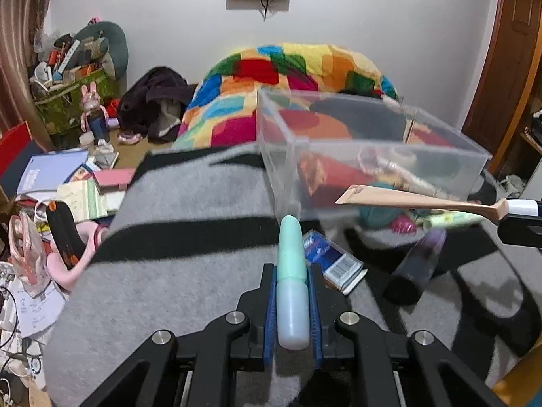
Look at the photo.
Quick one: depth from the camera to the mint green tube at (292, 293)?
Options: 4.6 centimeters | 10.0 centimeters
10.0 centimeters
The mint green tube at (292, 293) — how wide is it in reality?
1.3 centimeters
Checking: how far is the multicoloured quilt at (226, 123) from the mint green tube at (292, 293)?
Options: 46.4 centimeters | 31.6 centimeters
46.4 centimeters
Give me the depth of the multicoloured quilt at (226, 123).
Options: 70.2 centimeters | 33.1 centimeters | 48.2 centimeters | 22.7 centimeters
48.2 centimeters
